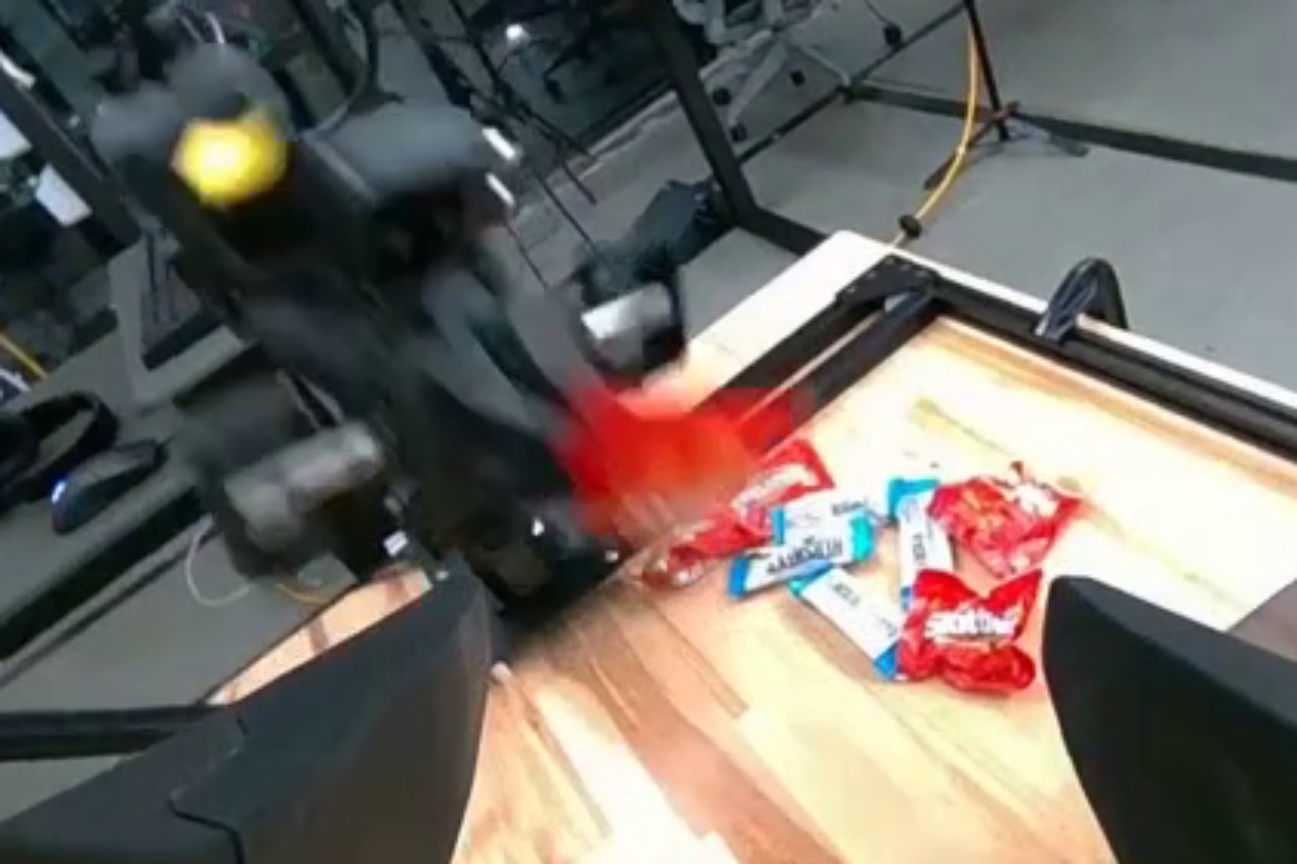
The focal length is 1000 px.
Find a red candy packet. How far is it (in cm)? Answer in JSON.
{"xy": [963, 628], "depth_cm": 52.6}
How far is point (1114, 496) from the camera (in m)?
0.57
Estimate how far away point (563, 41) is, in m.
3.90
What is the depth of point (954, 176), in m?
2.57
